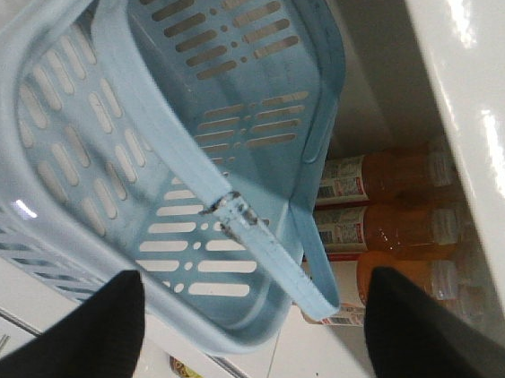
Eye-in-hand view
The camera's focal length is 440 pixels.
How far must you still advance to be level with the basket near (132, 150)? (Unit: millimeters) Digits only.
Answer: 292
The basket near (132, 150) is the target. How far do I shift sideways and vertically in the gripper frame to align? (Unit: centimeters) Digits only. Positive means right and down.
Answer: -11.1, 4.5
